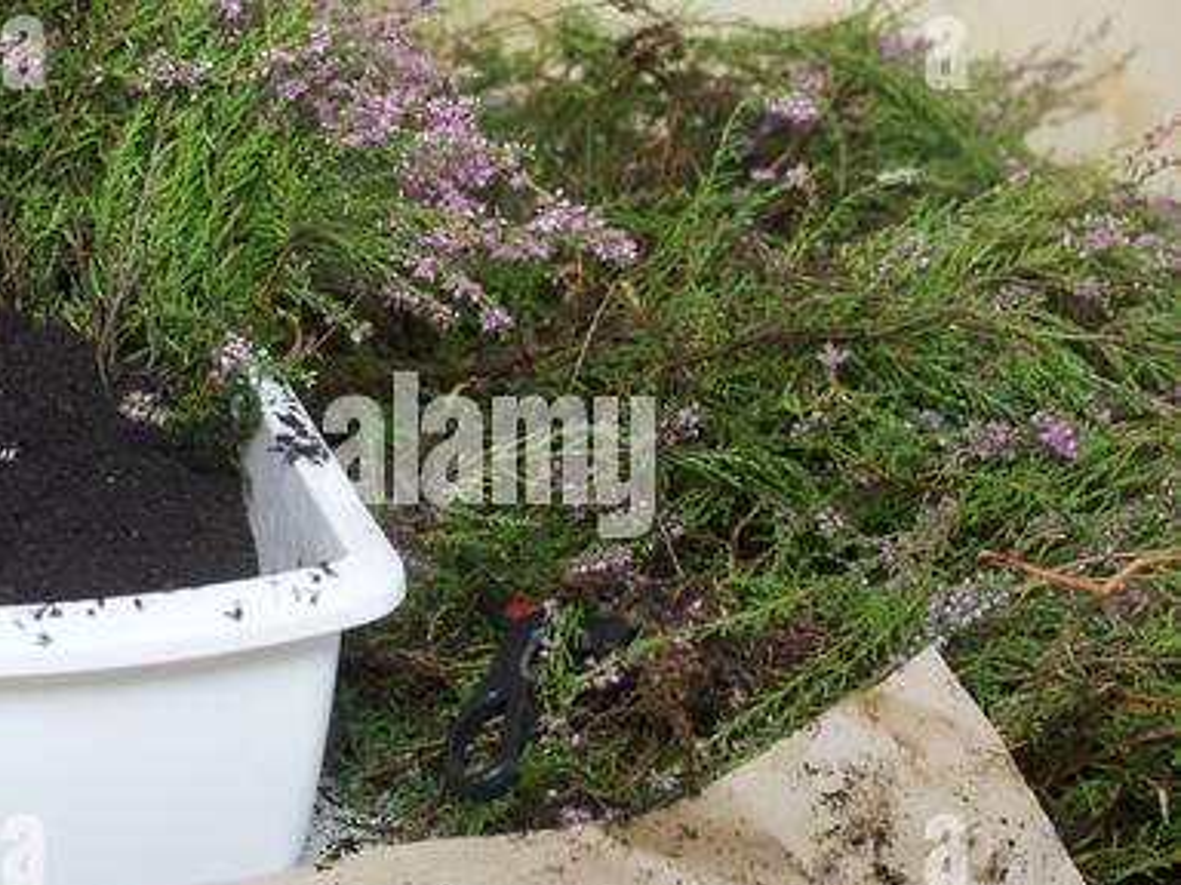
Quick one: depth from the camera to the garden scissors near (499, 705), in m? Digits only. 1.516
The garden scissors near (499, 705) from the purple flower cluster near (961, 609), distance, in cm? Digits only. 20.3
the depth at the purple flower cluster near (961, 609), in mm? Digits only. 1515
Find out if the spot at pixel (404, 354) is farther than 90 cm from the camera yes
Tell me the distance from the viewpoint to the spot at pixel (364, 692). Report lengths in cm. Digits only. 159.1
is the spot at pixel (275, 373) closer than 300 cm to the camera yes
